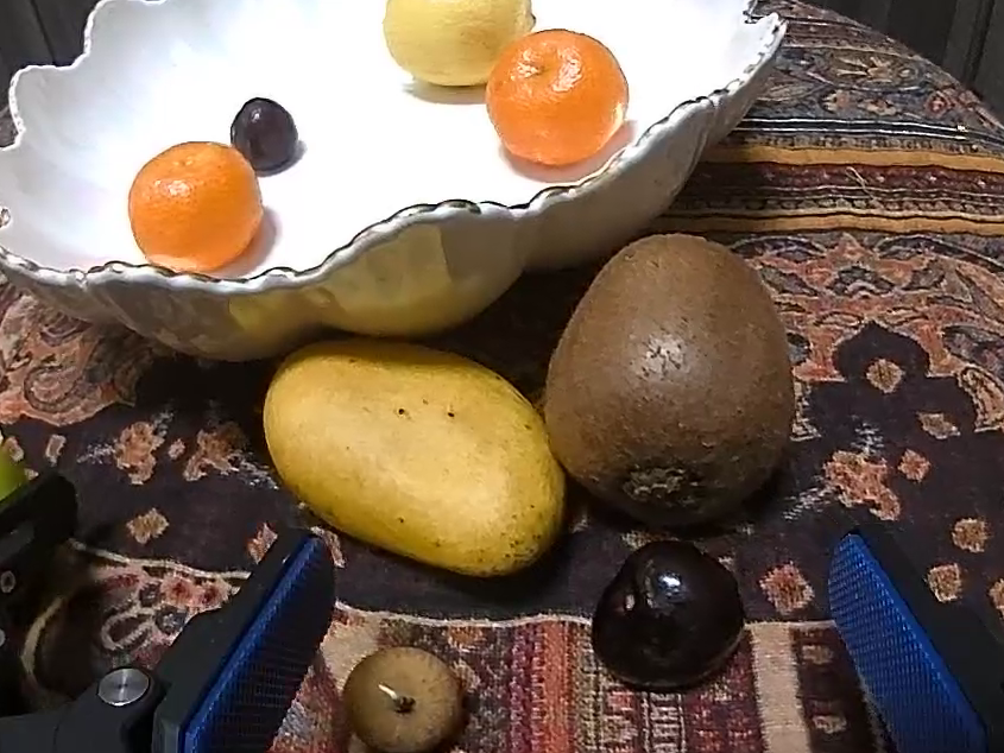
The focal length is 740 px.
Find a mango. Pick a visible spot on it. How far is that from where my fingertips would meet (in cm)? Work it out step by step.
Where the fingertips would meet: pixel (589, 533), depth ≈ 12.9 cm
Mango: pixel (415, 450), depth ≈ 14.4 cm
Forward = object depth - fingertip depth = 14.4 - 12.9 = 1.5 cm
Right of the fingertips ≈ -3.5 cm
Down from the fingertips ≈ -1.2 cm
Total distance = √(forward² + right² + down²) = √(1.5² + (-3.5)² + (-1.2)²) = 4.0 cm
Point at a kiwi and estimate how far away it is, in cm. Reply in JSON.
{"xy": [673, 380], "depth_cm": 13.4}
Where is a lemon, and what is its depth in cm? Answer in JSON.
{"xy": [454, 11], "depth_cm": 25.3}
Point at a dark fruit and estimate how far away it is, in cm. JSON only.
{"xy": [665, 627], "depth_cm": 12.8}
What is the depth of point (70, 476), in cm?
17.4
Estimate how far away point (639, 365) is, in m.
0.14
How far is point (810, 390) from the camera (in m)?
0.19
